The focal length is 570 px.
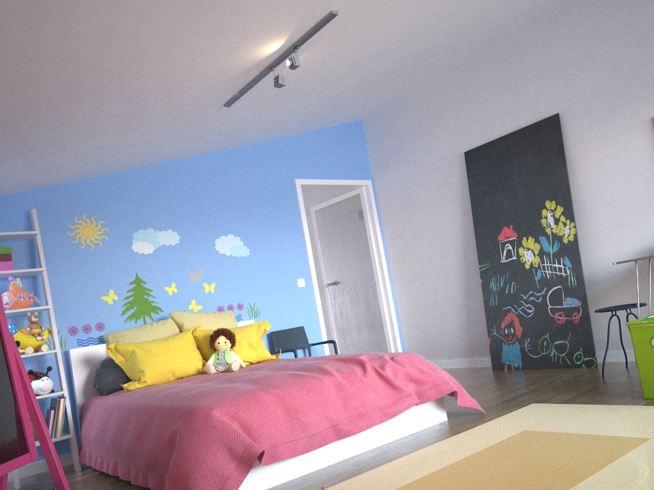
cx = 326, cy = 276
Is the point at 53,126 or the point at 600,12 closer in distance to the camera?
the point at 53,126

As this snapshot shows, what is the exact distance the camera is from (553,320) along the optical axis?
14.9ft

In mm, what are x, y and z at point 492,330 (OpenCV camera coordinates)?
(1469, 480, 5013)

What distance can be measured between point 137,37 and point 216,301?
2833mm

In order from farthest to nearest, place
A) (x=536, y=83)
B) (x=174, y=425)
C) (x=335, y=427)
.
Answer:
1. (x=536, y=83)
2. (x=335, y=427)
3. (x=174, y=425)

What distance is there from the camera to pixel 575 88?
174 inches

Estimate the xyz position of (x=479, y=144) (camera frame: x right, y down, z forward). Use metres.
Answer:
(1.39, -1.20, 5.17)

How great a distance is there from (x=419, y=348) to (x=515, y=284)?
150cm

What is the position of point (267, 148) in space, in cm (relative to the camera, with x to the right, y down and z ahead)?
(-58, -125, 552)

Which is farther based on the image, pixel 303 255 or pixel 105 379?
pixel 303 255

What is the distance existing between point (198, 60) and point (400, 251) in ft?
11.8

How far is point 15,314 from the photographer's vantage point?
153 inches

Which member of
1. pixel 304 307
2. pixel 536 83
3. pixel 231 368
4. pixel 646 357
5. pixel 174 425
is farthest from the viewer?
pixel 304 307

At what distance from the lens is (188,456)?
7.87 ft

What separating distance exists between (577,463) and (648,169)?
276cm

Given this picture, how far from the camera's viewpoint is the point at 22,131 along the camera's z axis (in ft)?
9.67

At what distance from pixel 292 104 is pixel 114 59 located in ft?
6.96

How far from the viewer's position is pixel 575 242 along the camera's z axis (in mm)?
4402

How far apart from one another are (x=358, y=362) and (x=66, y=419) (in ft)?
6.90

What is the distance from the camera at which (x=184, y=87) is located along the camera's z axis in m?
3.19

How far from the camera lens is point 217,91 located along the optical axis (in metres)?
3.47

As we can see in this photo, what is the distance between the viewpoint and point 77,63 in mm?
2413

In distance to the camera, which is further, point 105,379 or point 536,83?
point 536,83
